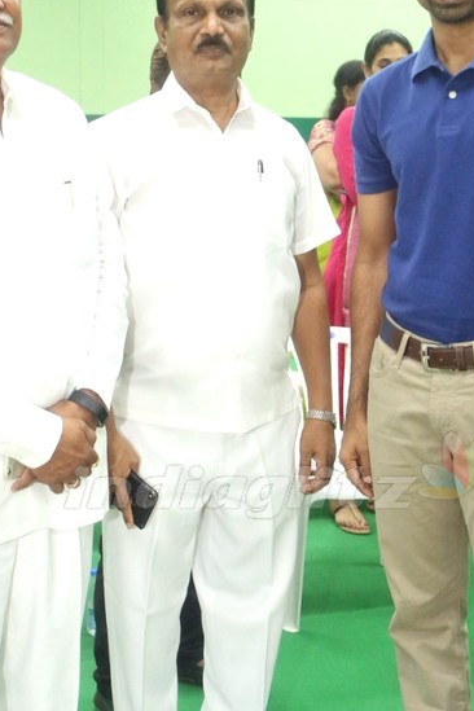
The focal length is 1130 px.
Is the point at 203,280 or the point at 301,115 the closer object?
the point at 203,280

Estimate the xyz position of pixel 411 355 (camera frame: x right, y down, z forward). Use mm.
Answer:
(289, -1, 1883)

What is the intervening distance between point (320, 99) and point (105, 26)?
1.36 metres

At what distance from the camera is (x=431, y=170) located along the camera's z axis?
5.92ft

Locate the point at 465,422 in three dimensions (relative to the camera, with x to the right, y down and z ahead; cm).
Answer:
(36, 11, 180)

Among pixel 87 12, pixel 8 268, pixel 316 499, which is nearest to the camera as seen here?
pixel 8 268

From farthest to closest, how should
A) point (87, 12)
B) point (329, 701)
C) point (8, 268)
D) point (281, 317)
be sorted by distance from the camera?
point (87, 12) → point (329, 701) → point (281, 317) → point (8, 268)

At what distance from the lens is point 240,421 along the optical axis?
2.02 meters

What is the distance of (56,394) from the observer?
1.81 m

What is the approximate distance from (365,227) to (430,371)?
346 mm

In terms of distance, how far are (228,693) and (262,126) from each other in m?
1.08

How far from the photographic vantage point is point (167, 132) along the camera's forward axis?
1.98 meters

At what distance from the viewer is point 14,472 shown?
175cm

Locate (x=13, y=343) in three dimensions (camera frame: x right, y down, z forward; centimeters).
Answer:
(-34, -2, 172)

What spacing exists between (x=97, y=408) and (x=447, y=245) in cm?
62

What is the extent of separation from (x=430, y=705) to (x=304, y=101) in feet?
16.8

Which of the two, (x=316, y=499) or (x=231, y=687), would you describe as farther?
(x=316, y=499)

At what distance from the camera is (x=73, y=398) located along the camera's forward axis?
1.82m

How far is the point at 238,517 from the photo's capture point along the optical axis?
209cm

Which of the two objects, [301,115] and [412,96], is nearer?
[412,96]

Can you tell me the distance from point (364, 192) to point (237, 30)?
366mm

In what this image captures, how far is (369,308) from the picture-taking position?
81.1 inches

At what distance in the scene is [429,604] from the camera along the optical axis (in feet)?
6.51
